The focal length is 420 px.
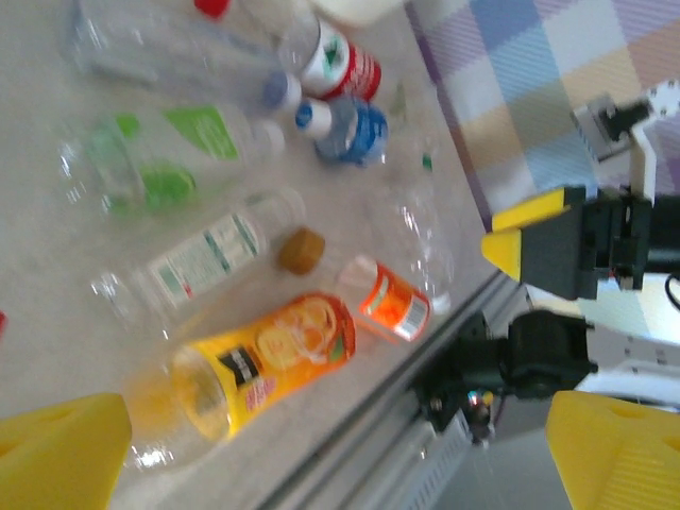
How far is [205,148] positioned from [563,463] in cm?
24.8

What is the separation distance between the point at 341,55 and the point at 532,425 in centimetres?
60.7

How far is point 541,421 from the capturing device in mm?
679

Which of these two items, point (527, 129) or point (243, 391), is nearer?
point (243, 391)

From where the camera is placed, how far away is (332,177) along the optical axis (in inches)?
17.36

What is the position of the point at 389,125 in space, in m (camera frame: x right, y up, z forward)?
(0.063, 0.149, 0.475)

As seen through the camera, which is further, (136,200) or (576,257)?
(576,257)

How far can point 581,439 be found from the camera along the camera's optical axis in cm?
8.2

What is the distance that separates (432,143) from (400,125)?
168 millimetres

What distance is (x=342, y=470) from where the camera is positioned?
1.183ft

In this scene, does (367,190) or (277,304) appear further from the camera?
(367,190)

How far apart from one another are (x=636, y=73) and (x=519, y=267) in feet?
1.688

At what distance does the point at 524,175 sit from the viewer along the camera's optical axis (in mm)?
717

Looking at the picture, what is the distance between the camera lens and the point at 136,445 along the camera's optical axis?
24.9 cm

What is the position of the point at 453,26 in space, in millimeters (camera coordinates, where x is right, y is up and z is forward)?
(206, 398, 714)

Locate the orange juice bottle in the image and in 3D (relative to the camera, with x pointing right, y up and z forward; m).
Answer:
(250, 372), at (-0.050, -0.069, 0.247)

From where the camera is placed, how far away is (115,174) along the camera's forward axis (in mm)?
227

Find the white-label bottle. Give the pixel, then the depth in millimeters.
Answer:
(197, 264), 240 millimeters

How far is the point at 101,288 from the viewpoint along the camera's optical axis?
25.6 cm
